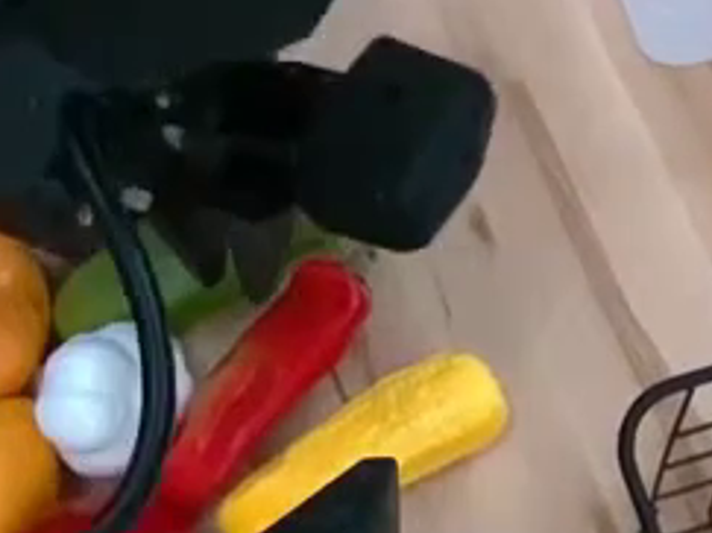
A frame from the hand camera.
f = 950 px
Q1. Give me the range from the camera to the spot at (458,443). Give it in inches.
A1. 14.3 inches

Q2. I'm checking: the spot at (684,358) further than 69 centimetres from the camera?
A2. no

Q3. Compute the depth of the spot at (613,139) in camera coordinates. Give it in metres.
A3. 0.442 metres

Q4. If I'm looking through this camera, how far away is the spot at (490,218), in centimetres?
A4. 43.2 centimetres

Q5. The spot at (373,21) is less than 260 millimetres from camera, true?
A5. no

